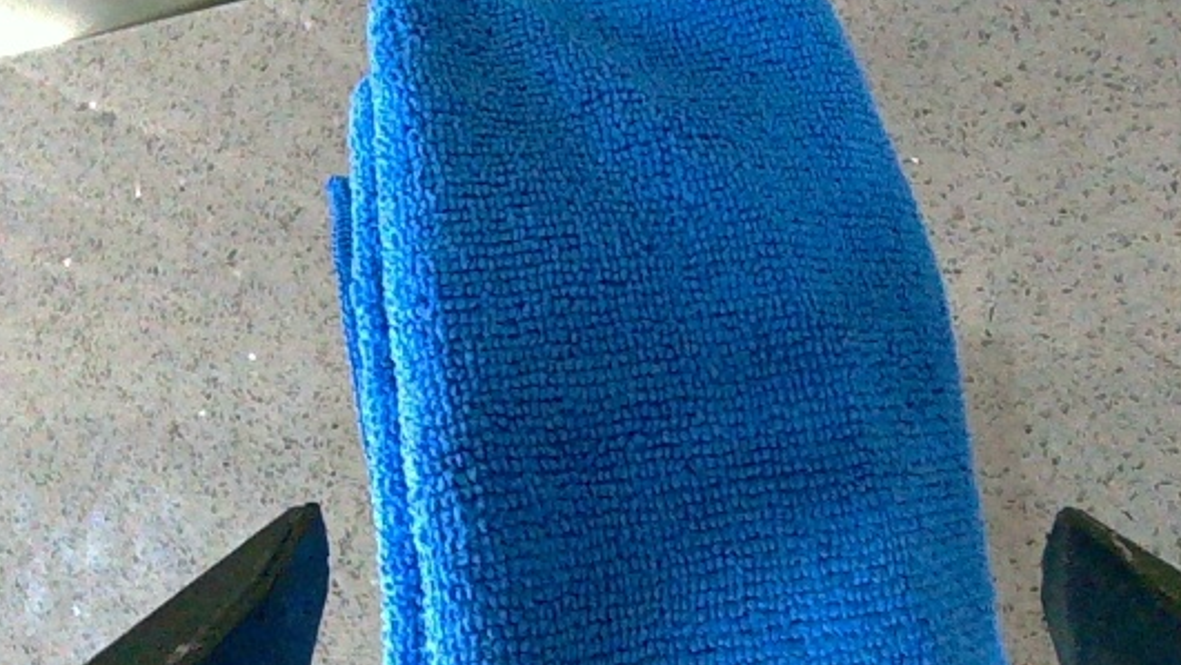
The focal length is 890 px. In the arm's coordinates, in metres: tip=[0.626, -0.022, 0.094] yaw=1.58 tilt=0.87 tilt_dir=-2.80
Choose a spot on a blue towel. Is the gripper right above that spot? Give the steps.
Blue towel: at (695, 637)
Going straight down, the gripper lands at: (710, 554)
Offset right in the picture ≈ -0.002 m
Offset up in the picture ≈ -0.011 m
Picture right, in the arm's axes = (cos(yaw), sin(yaw)) = (cos(1.58), sin(1.58)) = (-0.009, 1.000)
Picture up, in the arm's axes = (-sin(yaw), cos(yaw)) = (-1.000, -0.009)
Move = offset right * picture right + offset up * picture up = -0.002 * (-0.009, 1.000) + (-0.011) * (-1.000, -0.009) = (0.011, -0.002) m
Target = tip + move = (0.626, -0.022) + (0.011, -0.002) = (0.637, -0.024) m
Length of the move = sqrt(0.011^2 + (-0.002)^2) = 0.011 m
Lined up (within 0.02 m)? 0.011 < 0.02, so yes
